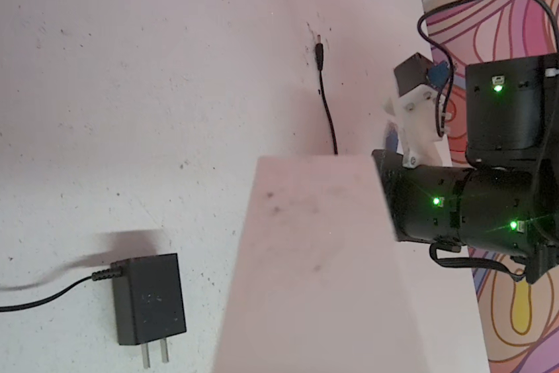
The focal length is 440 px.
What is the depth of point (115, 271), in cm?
26.8
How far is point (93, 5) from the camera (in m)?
0.303
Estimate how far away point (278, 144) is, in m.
0.414
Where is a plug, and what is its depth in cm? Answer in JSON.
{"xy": [149, 283], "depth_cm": 27.2}
